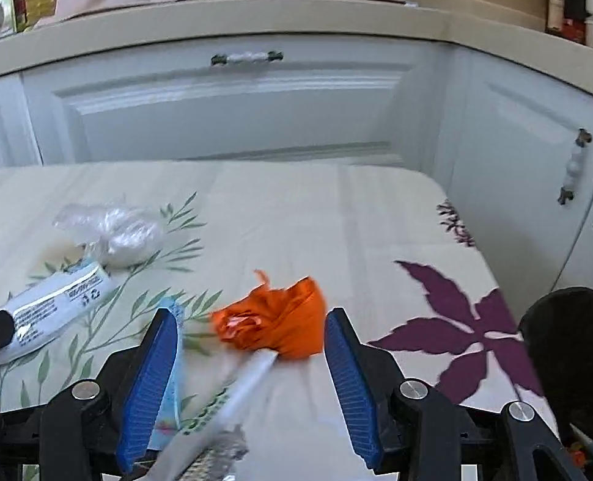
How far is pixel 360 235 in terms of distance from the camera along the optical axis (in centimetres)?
29.5

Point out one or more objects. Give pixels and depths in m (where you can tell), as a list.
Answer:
- light blue strip (172, 398)
- thin white stick packet (225, 411): 0.155 m
- orange wrapper (280, 325): 0.185 m

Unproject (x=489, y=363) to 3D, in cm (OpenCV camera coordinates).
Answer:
(11.5, 7.2, 19.3)

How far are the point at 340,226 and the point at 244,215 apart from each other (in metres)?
0.080

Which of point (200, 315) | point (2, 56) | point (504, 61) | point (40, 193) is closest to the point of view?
point (200, 315)

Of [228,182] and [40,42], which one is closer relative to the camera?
[228,182]

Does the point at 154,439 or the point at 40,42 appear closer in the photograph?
the point at 154,439

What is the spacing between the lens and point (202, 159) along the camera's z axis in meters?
0.655

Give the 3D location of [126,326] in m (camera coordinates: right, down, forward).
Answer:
(-0.102, 0.053, 0.209)

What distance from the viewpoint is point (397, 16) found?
576mm

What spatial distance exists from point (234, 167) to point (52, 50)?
391mm

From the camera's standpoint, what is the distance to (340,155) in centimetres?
73.6

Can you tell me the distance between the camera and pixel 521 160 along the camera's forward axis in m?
0.550

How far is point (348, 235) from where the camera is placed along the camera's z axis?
0.965ft

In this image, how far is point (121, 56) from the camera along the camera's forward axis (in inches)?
19.90

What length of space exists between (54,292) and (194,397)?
0.105 meters

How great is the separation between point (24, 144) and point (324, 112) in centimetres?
55.6

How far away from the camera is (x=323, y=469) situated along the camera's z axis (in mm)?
147
